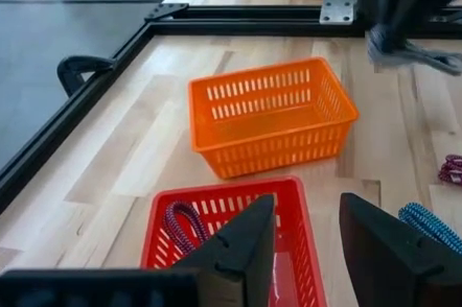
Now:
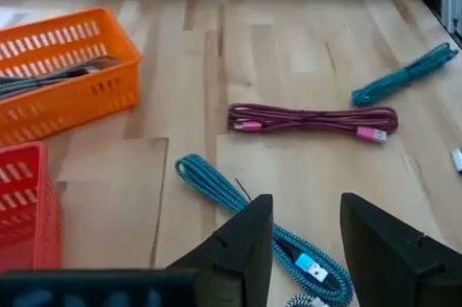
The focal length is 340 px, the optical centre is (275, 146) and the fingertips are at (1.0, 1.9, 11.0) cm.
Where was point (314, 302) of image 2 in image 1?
out of view
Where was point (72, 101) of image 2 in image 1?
[295, 144]
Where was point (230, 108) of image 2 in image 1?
[448, 159]
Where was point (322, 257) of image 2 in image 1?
out of view
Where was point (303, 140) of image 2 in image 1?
out of view
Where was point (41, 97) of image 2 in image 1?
[274, 139]
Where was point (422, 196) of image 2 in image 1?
out of view
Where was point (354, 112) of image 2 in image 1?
out of view
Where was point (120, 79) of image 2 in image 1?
[339, 130]
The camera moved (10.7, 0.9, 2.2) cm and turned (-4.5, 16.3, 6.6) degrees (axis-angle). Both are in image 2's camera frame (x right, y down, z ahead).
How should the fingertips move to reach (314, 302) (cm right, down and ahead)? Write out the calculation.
In image 1: out of view, so can't triangulate
Depth ≈ 21.5 cm
Right of the camera = (x - centre x) * depth / focal length = (314 - 275) * 21.5 / 340 = 2.5 cm
Down from the camera = (y - centre y) * depth / focal length = (302 - 146) * 21.5 / 340 = 9.9 cm
Offset = (right, down, depth) - fingertips = (2.5, 9.9, 21.5) - (1.0, 1.9, 11.0) = (1.5, 8.0, 10.5) cm
Would the fingertips close on that exact spot? no
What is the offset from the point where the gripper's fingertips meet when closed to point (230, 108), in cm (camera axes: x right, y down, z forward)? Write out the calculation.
In image 1: (448, 159)
Lens distortion: small
Without the rotation = (448, 159) rotated by (4.5, -16.3, -6.6) degrees = (338, 119)
Parallax in x = 338 - 230 = 108 px
Pixels from centre = 338 - 275 = 63 px
Depth = (focal length * move right - pixels from centre * move ahead) / parallax = (340 * 10.7 - 63 * 2.2) / 108 = (3638 - 138.6) / 108 = 3499.4 / 108 = 32.4 cm
Right of the camera = (x - centre x) * depth / focal length = (230 - 275) * 32.4 / 340 = -4.3 cm
Down from the camera = (y - centre y) * depth / focal length = (108 - 146) * 32.4 / 340 = -3.6 cm
Offset = (right, down, depth) - fingertips = (-4.3, -3.6, 32.4) - (1.0, 1.9, 11.0) = (-5.3, -5.5, 21.4) cm
Would the fingertips close on that exact spot? no
